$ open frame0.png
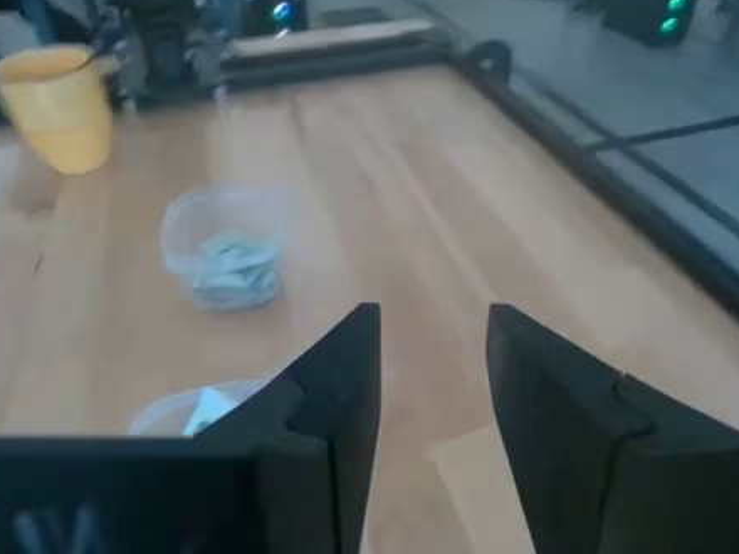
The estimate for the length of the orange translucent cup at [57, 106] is 119 millimetres.
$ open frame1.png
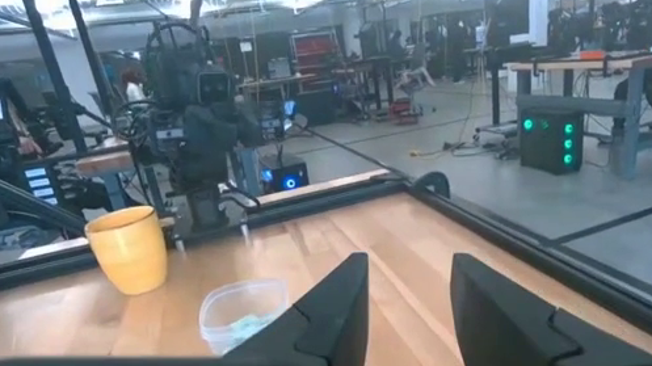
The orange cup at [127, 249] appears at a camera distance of 544 millimetres.
